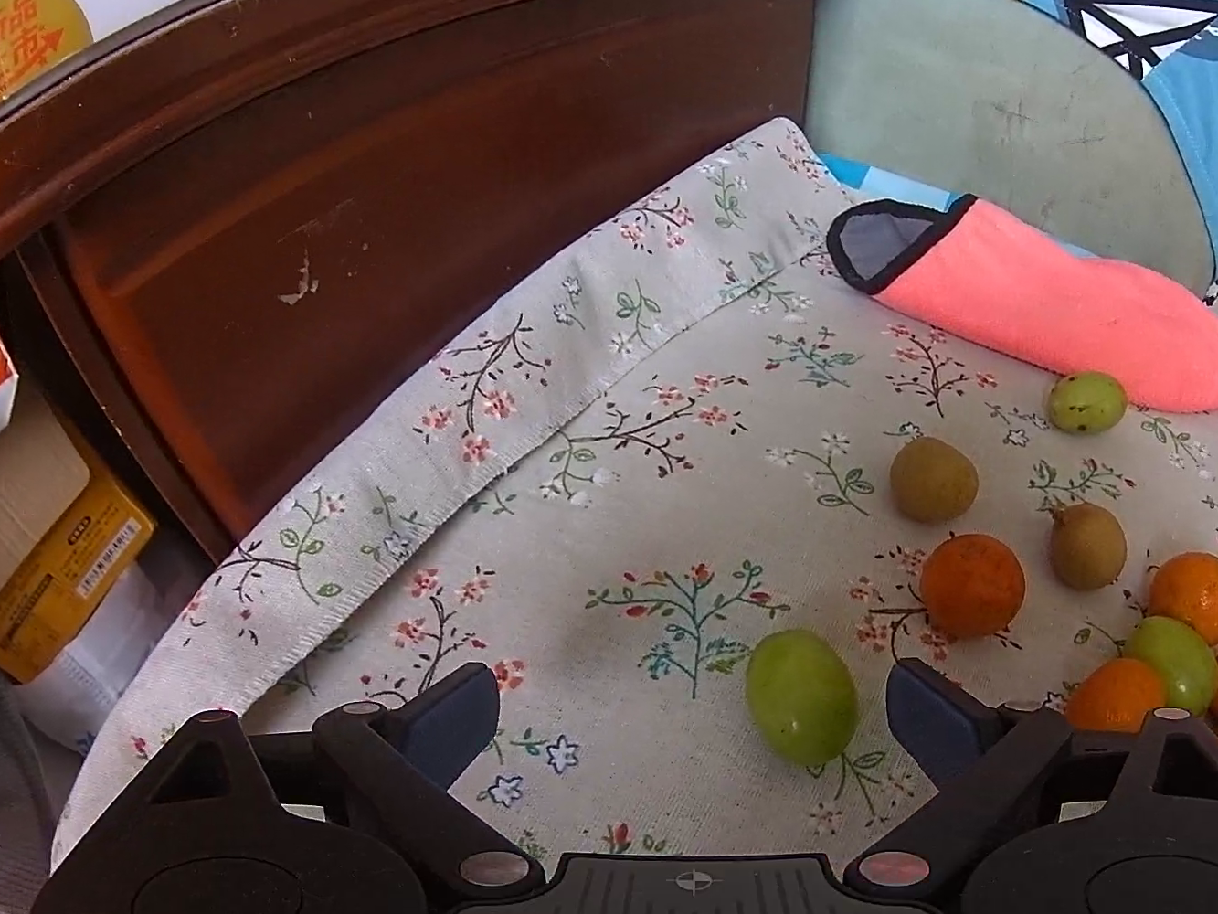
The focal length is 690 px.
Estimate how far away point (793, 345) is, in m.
0.286
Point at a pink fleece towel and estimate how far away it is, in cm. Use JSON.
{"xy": [981, 276], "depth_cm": 28.1}
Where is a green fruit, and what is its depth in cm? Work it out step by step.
Location: (799, 684)
Opposite edges: (770, 634), (832, 759)
Apparent size = sqrt((832 - 770)^2 + (759 - 634)^2) = 140 px
True size ≈ 3.6 cm
Distance from the camera = focal length * true size / apparent size = 690 * 3.6 / 140 = 17.7 cm
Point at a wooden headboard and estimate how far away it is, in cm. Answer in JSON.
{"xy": [271, 201], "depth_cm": 16.0}
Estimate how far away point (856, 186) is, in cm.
40.1
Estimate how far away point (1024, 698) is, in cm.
18.2
